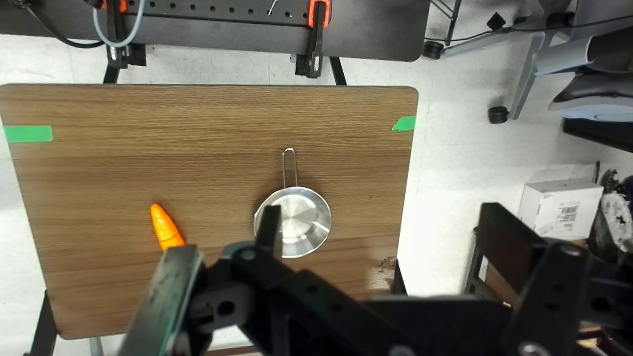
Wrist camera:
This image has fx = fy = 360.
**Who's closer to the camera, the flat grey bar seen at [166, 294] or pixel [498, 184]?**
The flat grey bar seen at [166, 294]

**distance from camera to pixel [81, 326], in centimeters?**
64.2 cm

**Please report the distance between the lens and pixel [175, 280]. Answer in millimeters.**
101 mm

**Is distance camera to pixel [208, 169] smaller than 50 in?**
Yes

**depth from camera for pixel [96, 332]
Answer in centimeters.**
65.1 cm

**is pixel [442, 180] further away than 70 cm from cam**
Yes

